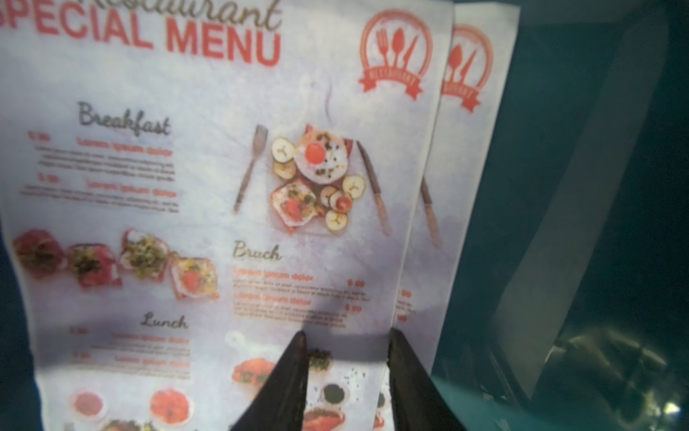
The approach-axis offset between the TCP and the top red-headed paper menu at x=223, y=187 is 0.009 m.
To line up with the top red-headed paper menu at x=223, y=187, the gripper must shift left.
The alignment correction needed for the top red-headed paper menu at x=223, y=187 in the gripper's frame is 0.040 m left and 0.060 m up.
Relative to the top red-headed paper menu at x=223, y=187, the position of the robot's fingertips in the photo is lower.
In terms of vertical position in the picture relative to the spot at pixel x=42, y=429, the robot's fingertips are further up.
